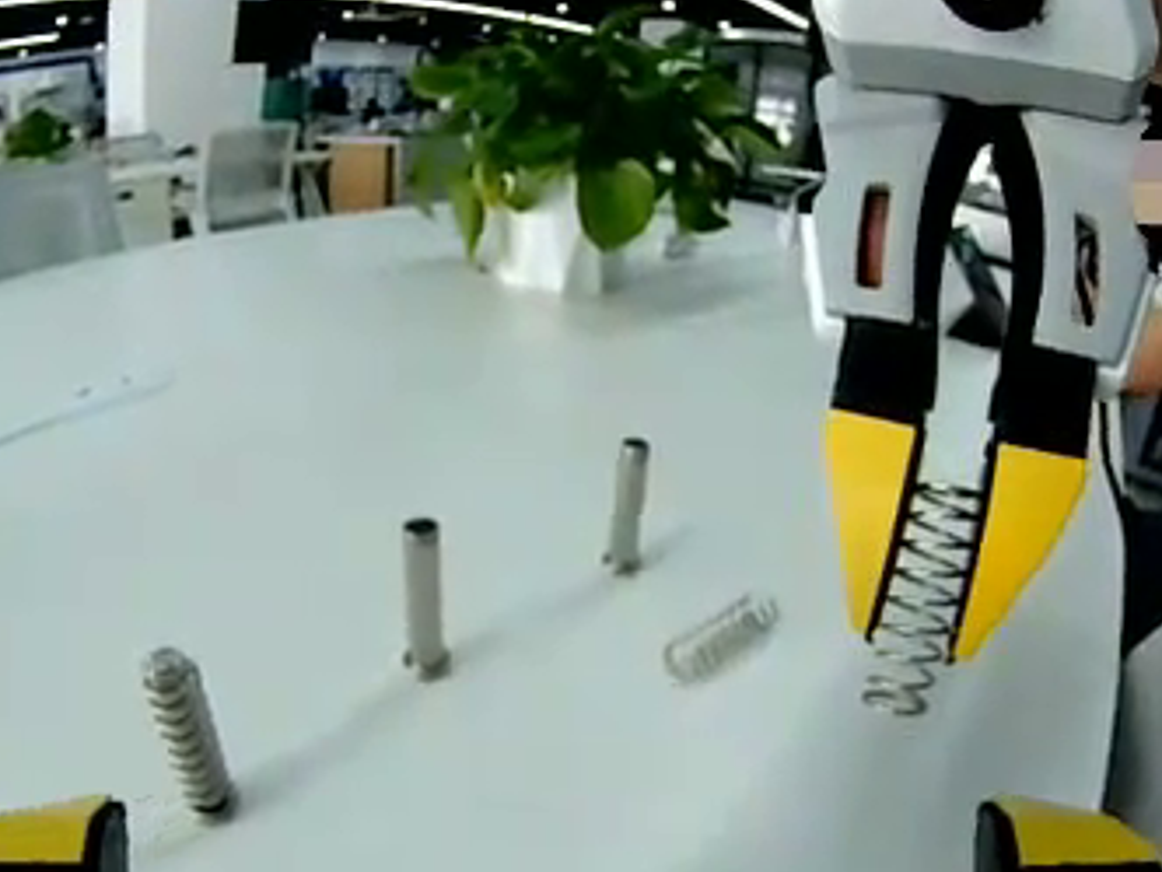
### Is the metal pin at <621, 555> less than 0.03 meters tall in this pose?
No

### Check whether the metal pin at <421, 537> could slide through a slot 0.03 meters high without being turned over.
No

